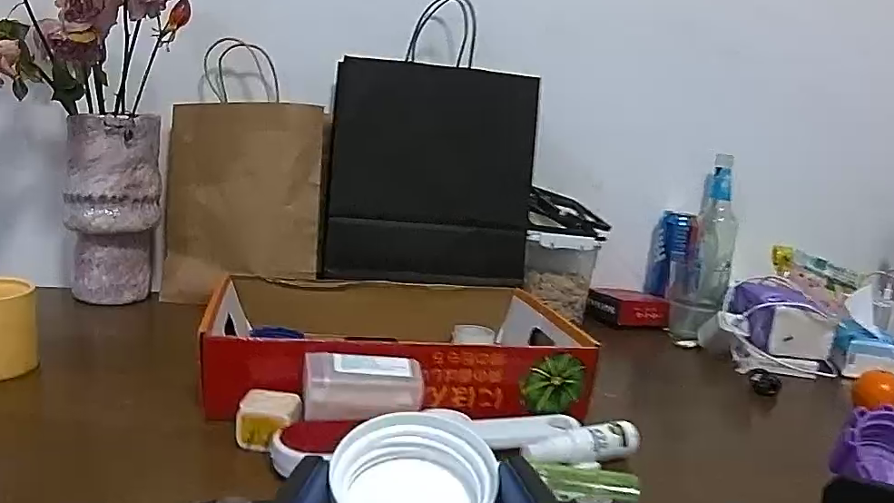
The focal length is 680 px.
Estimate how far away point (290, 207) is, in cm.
84.0
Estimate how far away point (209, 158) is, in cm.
83.5
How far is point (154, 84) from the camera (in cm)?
84.3
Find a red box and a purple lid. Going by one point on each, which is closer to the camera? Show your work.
Red box: pixel (538, 366), depth ≈ 55.1 cm
Purple lid: pixel (891, 448), depth ≈ 18.4 cm
Depths: 18.4 < 55.1
Closer: purple lid
